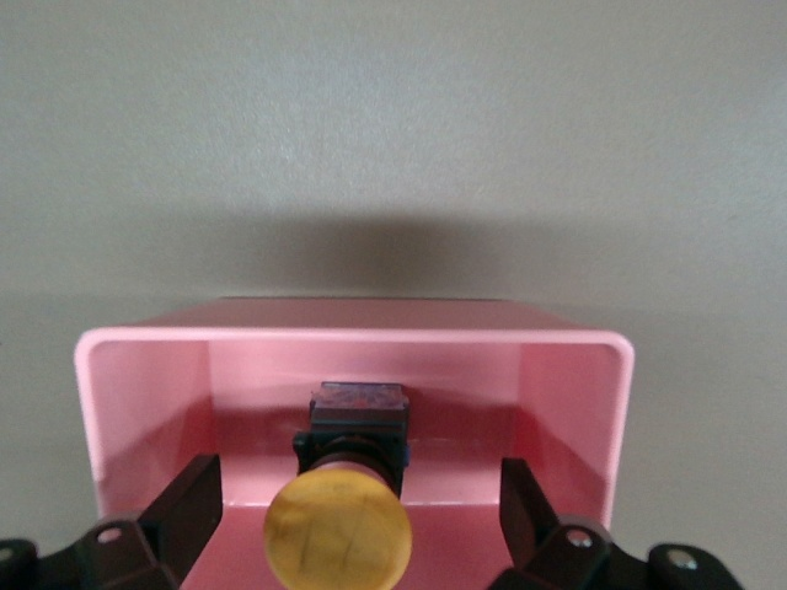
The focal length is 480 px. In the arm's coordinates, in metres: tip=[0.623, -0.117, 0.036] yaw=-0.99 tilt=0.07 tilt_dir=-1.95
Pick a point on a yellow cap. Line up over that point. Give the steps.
Yellow cap: pixel (337, 525)
Going straight down, the gripper lands at: (365, 470)
Error right in the picture: about -0.006 m
Error up in the picture: about 0.009 m, ignoring height (the point only appears below the landing spot because of the viewpoint)
Picture right, in the arm's axes = (cos(yaw), sin(yaw)) = (cos(-0.99), sin(-0.99)) = (0.549, -0.836)
Picture up, in the arm's axes = (-sin(yaw), cos(yaw)) = (0.836, 0.549)
Move = error right * picture right + error up * picture up = -0.006 * (0.549, -0.836) + 0.009 * (0.836, 0.549) = (0.004, 0.010) m
New position = tip + move = (0.623, -0.117) + (0.004, 0.010) = (0.627, -0.107) m
Length of the move = sqrt(0.004^2 + 0.010^2) = 0.011 m
Lined up to begin with (within 0.02 m)? 0.011 < 0.02, so yes
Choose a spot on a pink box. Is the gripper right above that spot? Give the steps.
Pink box: pixel (507, 380)
Going straight down, the gripper lands at: (365, 470)
Error right in the picture: about 0.060 m
Error up in the picture: about 0.017 m
Picture right, in the arm's axes = (cos(yaw), sin(yaw)) = (cos(-0.99), sin(-0.99)) = (0.549, -0.836)
Picture up, in the arm's axes = (-sin(yaw), cos(yaw)) = (0.836, 0.549)
Move = error right * picture right + error up * picture up = 0.060 * (0.549, -0.836) + 0.017 * (0.836, 0.549) = (0.047, -0.041) m
New position = tip + move = (0.623, -0.117) + (0.047, -0.041) = (0.670, -0.158) m
Length of the move = sqrt(0.047^2 + (-0.041)^2) = 0.062 m
Lined up (within 0.02 m)? 0.062 >= 0.02, so no
